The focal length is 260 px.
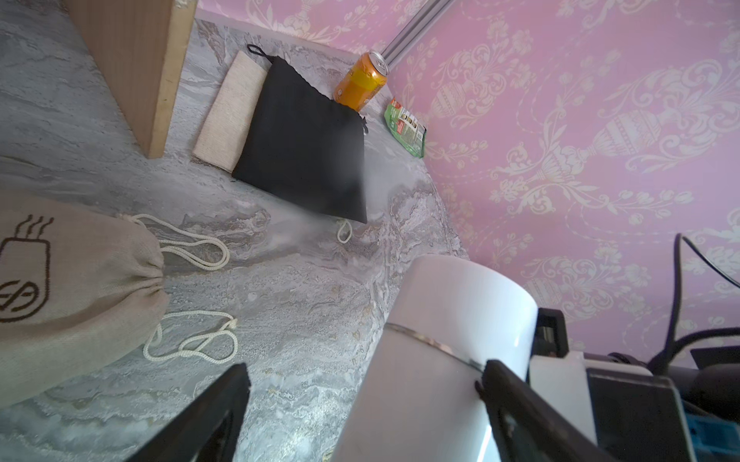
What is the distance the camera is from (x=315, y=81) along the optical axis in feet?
1.758

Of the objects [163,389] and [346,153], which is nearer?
[163,389]

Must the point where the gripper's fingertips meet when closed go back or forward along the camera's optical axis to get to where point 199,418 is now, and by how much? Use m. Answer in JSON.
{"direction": "back", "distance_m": 0.026}

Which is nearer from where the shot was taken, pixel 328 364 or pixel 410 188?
pixel 328 364

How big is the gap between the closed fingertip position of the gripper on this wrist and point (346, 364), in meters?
0.307

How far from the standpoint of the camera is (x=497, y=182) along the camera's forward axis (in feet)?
2.311

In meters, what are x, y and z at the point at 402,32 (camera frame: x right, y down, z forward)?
(0.099, -0.504, 0.719)

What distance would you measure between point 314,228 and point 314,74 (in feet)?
1.070

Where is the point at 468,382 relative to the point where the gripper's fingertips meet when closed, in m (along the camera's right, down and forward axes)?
(0.037, 0.003, 0.000)

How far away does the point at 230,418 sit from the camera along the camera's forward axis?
83mm

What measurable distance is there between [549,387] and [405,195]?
52.7 cm

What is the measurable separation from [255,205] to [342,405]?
0.915 feet

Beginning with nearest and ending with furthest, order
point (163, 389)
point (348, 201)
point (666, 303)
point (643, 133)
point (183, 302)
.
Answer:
point (163, 389), point (183, 302), point (348, 201), point (643, 133), point (666, 303)

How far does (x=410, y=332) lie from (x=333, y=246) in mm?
328

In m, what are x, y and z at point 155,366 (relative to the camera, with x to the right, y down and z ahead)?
(-0.196, 0.121, 0.241)

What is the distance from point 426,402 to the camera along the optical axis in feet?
0.302

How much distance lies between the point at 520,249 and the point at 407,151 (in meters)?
0.400

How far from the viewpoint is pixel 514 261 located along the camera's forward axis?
729mm

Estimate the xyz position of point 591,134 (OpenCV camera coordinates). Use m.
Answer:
(0.489, -0.189, 0.564)

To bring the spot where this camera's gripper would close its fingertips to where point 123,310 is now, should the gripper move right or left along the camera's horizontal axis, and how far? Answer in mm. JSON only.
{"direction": "left", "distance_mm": 182}

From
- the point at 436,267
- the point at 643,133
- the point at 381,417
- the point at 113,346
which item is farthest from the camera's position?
the point at 643,133

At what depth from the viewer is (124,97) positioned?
0.885ft

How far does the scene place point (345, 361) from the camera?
37.1 centimetres

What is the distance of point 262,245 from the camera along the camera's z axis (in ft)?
1.135

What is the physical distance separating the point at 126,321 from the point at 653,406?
0.977 feet

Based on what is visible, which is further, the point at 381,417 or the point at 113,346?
the point at 113,346

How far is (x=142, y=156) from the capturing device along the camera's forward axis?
0.946 ft
